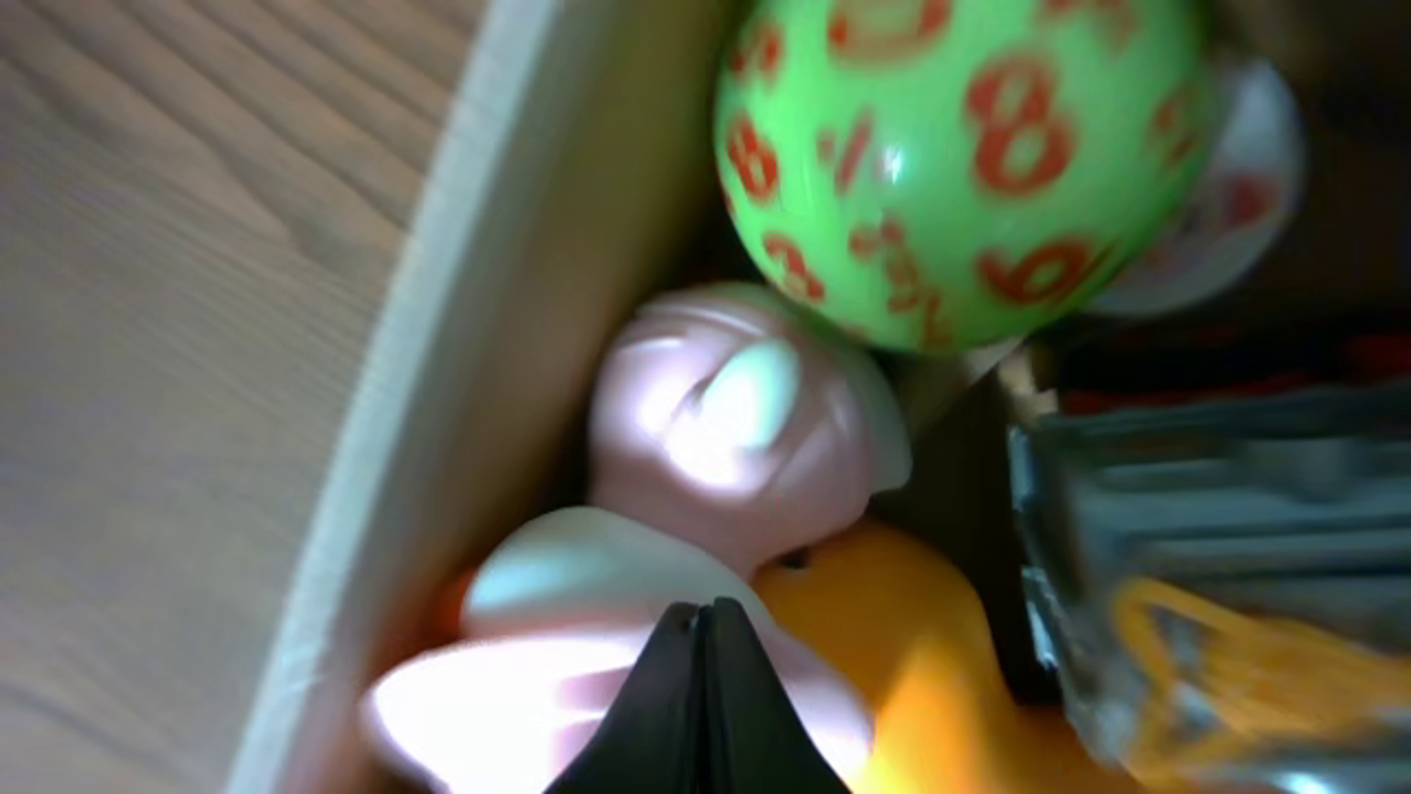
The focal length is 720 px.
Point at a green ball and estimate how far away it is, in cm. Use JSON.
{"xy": [962, 140], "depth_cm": 8.0}
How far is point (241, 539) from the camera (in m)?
0.210
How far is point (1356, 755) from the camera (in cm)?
7.9
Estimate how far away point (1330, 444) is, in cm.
8.7
